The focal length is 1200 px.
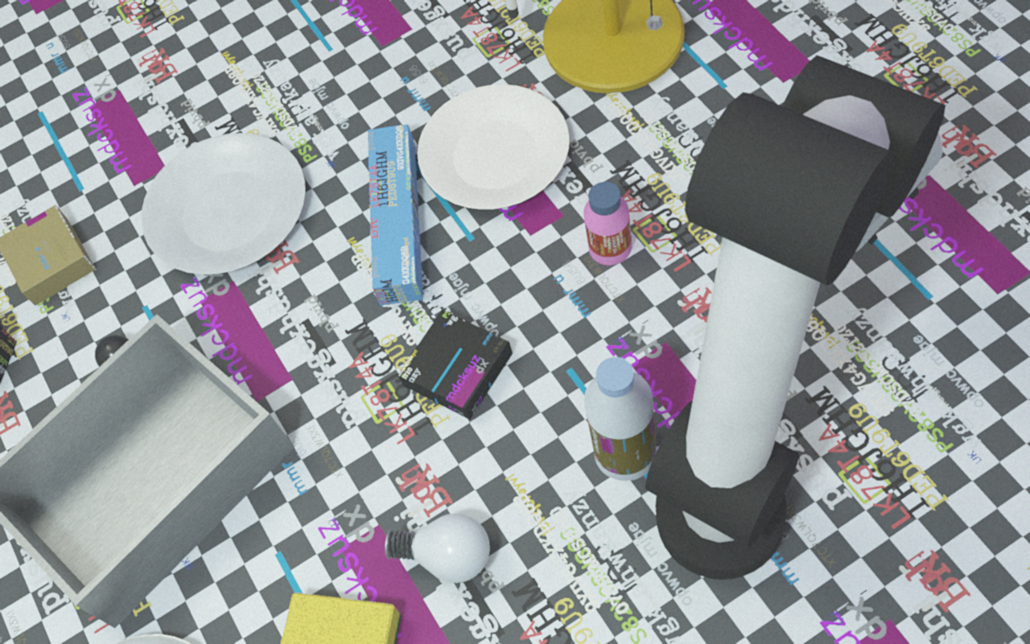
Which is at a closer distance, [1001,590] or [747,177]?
[747,177]

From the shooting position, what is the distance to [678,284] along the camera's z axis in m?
1.175

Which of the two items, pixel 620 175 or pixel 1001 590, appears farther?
pixel 620 175

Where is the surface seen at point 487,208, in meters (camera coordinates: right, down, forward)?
(-0.028, -0.116, 1.223)

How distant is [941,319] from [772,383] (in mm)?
383

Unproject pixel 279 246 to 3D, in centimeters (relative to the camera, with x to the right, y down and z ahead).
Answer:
(-24.7, -7.9, 126.0)

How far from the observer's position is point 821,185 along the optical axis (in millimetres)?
662

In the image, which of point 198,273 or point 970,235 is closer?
point 970,235

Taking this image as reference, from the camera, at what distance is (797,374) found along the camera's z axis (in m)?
1.113

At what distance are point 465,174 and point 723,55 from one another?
311mm

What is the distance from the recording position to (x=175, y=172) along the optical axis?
1.305m

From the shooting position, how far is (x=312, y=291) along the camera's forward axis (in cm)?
122.8

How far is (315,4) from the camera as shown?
1419 millimetres

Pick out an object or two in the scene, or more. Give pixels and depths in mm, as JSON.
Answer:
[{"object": "box", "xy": [455, 364], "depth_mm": 1135}]

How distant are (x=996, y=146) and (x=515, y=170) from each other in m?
0.486

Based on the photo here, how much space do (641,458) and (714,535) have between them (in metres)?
0.095

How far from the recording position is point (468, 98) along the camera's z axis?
1.298m

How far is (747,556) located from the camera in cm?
100.3
